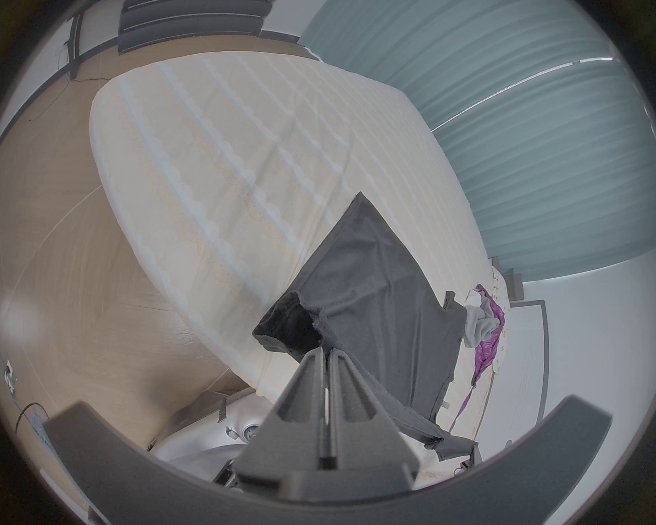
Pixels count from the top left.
how far away is point (355, 210) from the camera in this shot
(in inches) No need to be exact. Just the number.
Answer:
11
What's the depth to point (279, 118)? (in inches) No need to be exact. Just the number.
Answer:
10
What's the range from the camera to point (400, 161)? (in inches) No need to be exact. Just the number.
Answer:
18
Let me know the depth of point (282, 378). (in inches) No need to be exact. Just the number.
Answer:
8
in the picture how much farther away point (466, 226) is than point (191, 190)
(in inches) No need to be exact. Just the number.
Answer:
25
